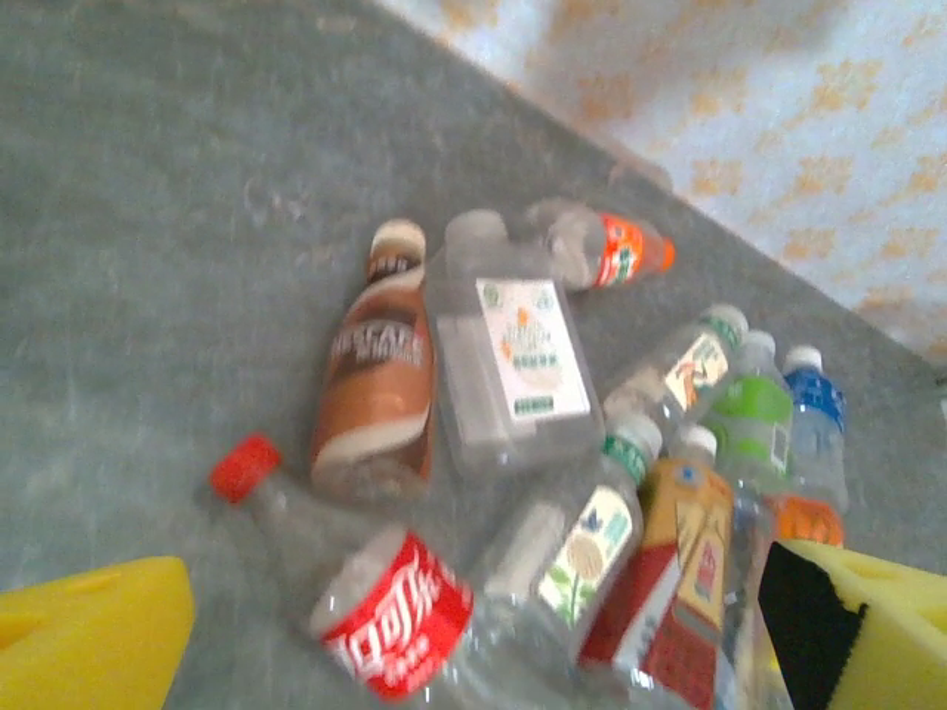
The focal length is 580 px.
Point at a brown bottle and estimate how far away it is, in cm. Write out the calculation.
Position in the image: (378, 370)
Opposite edges: (329, 356), (435, 363)
Size in the image = sqrt((435 - 329)**2 + (363 - 356)**2) = 106 px
Real size ~ 5.4 cm
Distance from the camera = focal length * real size / size in the image = 580 * 5.4 / 106 = 29.5 cm
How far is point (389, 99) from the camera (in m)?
0.43
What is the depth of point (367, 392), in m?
0.28
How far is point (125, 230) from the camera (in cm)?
29.9
